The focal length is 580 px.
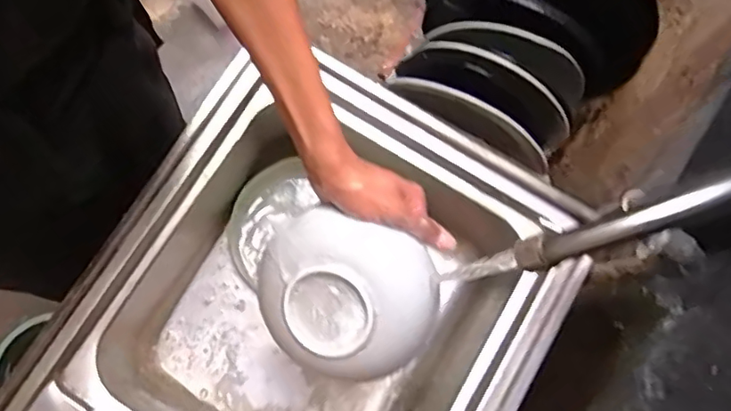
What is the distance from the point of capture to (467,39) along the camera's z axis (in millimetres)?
669

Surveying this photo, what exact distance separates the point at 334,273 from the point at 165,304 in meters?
0.406

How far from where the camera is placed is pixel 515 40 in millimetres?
664

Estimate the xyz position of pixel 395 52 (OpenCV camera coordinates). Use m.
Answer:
(0.077, -0.400, 1.530)

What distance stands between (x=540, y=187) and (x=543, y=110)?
0.094 m

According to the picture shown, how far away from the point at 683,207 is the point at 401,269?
0.227 meters

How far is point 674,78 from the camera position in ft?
3.252

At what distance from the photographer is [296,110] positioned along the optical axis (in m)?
0.478

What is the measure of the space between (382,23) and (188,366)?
107.5 centimetres

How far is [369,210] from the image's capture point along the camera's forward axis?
0.499 meters

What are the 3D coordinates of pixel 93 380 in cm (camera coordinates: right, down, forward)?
(-30.2, 19.4, 62.6)

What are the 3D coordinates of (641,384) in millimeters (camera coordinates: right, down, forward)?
(251, 164, 574)

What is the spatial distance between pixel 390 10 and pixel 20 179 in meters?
1.253

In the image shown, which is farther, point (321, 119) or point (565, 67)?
point (565, 67)

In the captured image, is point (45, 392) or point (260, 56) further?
point (45, 392)

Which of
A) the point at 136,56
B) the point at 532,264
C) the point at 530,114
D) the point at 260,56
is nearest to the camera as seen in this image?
the point at 532,264

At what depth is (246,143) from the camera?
33.38 inches

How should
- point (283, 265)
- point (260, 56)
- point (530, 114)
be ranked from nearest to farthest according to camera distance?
point (260, 56)
point (283, 265)
point (530, 114)

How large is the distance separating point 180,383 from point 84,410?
17.4cm

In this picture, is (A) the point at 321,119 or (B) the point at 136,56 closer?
(A) the point at 321,119

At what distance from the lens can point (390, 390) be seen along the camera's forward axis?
0.821 metres

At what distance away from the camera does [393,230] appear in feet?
1.645

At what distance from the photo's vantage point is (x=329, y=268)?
1.618 ft
